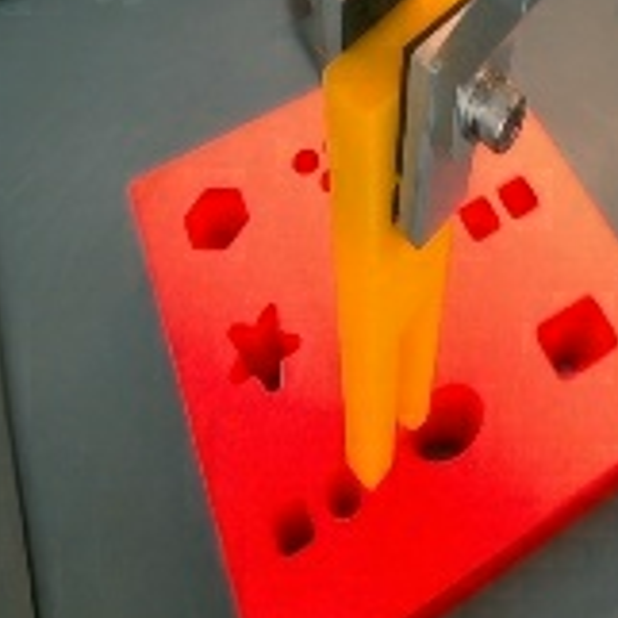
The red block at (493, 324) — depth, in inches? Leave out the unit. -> 11.6
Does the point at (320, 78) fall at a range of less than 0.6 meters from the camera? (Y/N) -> Y.
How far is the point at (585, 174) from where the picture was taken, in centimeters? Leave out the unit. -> 38.5
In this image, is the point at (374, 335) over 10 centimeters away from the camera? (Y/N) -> Y.
